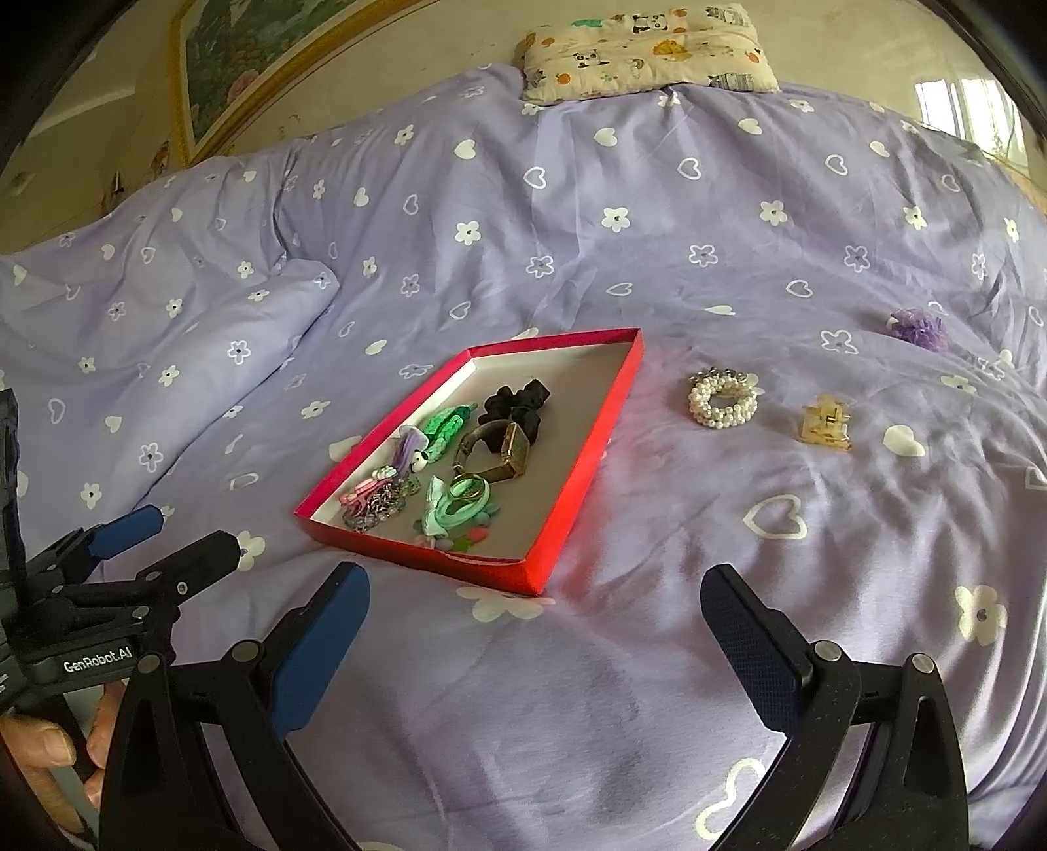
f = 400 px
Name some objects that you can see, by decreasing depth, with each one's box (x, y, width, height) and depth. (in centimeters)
green hair clip: [421, 403, 57, 60], 35.7 cm
black scrunchie: [478, 379, 72, 75], 31.6 cm
purple scrunchie: [391, 425, 38, 53], 30.9 cm
pearl bracelet: [688, 369, 69, 60], 29.4 cm
wristwatch: [453, 419, 77, 64], 27.6 cm
mint green hair tie: [433, 473, 57, 57], 25.6 cm
red box lid: [294, 328, 349, 266], 17.8 cm

